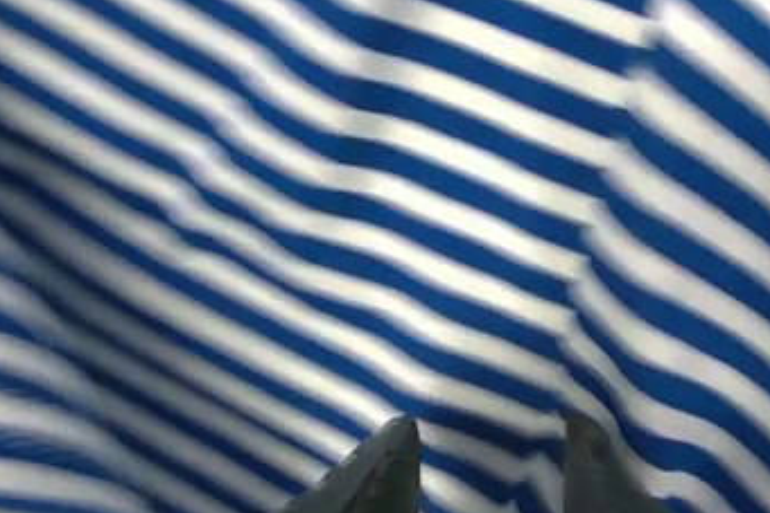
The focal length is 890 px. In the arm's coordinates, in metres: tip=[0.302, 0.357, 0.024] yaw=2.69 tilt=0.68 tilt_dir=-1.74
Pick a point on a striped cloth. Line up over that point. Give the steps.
Striped cloth: at (764, 132)
Where the gripper would land: (501, 425)
Offset right in the picture ≈ 0.042 m
Offset up in the picture ≈ 0.051 m
Picture right, in the arm's axes = (cos(yaw), sin(yaw)) = (cos(2.69), sin(2.69)) = (-0.900, 0.436)
Picture up, in the arm's axes = (-sin(yaw), cos(yaw)) = (-0.436, -0.900)
Move = offset right × picture right + offset up × picture up = 0.042 × (-0.900, 0.436) + 0.051 × (-0.436, -0.900) = (-0.060, -0.028) m
Target = tip + move = (0.302, 0.357) + (-0.060, -0.028) = (0.242, 0.329) m
Length of the move = √((-0.060)² + (-0.028)²) = 0.066 m
Lined up to begin with (within 0.02 m)? 0.066 ≥ 0.02, so no
